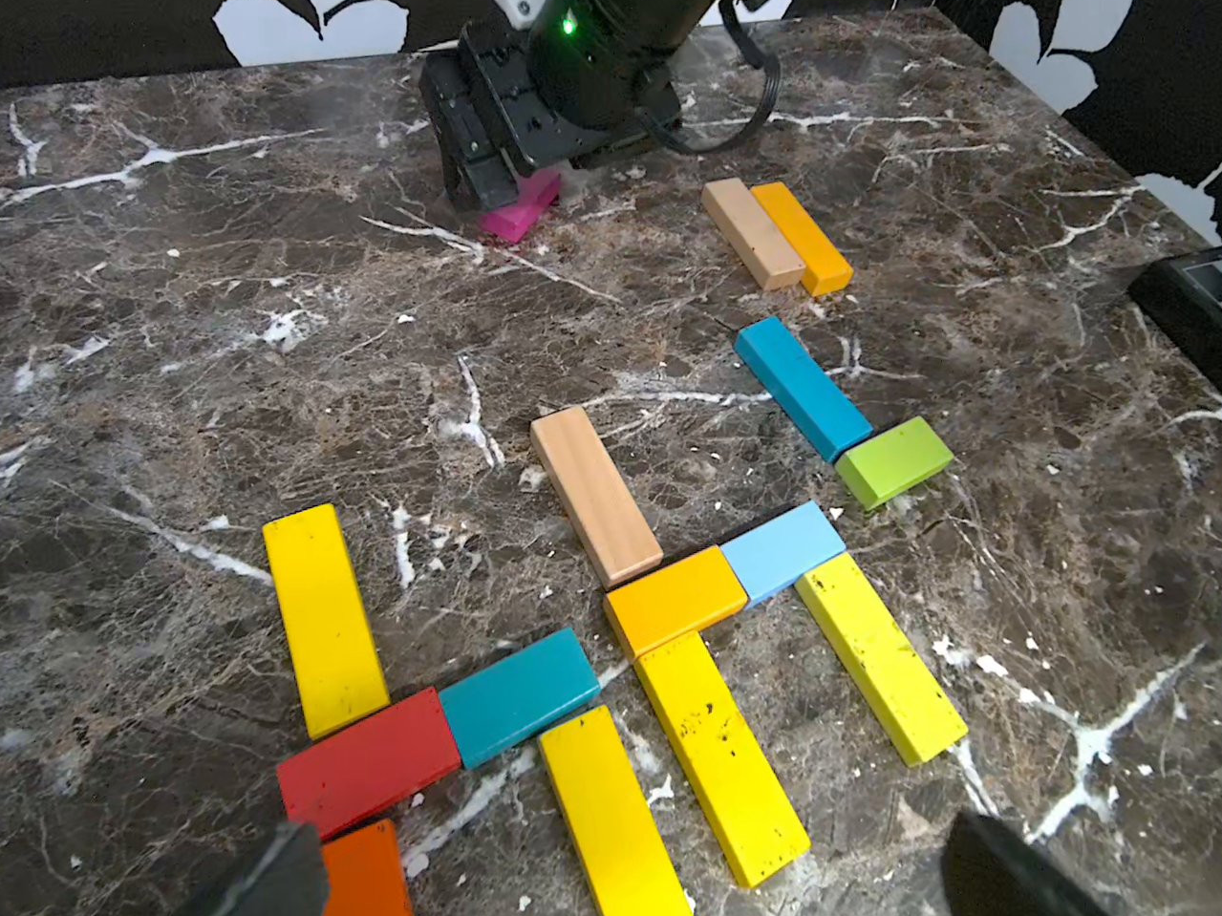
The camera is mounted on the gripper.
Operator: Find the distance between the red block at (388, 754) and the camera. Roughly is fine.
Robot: 24 centimeters
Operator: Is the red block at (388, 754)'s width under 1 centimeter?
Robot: No
